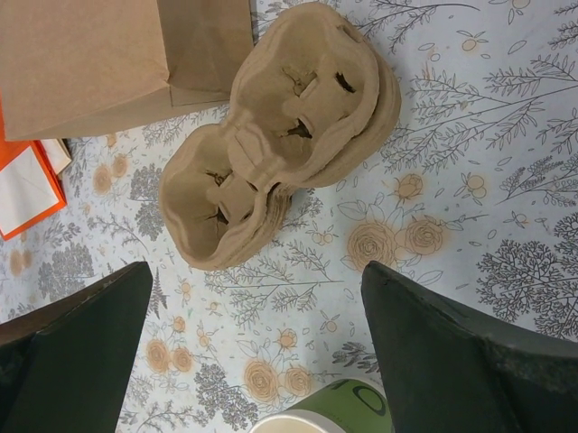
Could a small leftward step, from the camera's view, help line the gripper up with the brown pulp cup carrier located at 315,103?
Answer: no
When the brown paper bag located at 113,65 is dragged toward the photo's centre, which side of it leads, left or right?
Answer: right
